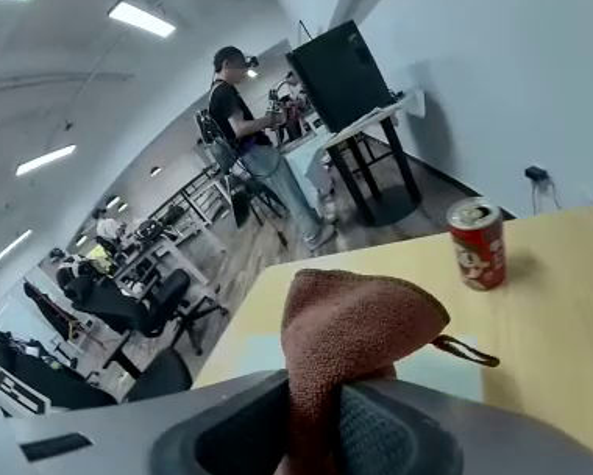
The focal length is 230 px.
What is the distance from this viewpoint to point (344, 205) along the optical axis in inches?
90.27

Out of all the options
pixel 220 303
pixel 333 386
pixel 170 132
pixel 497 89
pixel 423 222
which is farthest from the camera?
pixel 170 132

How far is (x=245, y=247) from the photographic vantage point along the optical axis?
9.615 feet

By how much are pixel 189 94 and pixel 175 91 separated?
0.279m

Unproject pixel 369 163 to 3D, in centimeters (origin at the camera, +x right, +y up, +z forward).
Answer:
(82.8, 86.4, 259.0)

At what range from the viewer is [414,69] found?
121.4cm

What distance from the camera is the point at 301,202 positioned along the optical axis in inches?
70.39

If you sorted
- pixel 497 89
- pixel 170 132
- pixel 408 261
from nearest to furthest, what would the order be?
pixel 408 261 → pixel 497 89 → pixel 170 132

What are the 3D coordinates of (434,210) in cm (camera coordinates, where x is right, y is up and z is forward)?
(93.9, 19.6, 145.5)

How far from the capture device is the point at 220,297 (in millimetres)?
2280

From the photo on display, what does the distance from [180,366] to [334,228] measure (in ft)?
5.048

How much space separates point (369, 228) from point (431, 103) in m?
0.967

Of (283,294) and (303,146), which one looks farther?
(303,146)

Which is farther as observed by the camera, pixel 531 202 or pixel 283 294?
pixel 531 202

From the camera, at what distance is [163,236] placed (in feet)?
7.933

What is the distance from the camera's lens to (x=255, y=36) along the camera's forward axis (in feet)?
11.529

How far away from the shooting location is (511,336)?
153 millimetres

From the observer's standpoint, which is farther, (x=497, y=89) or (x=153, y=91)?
(x=153, y=91)

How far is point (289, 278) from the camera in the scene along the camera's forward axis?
44.8cm

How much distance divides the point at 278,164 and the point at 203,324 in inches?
60.39

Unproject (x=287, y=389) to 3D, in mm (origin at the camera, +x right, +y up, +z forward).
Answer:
(-4, -62, 85)

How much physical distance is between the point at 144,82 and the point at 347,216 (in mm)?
4581

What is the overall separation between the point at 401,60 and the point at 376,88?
50.2 cm
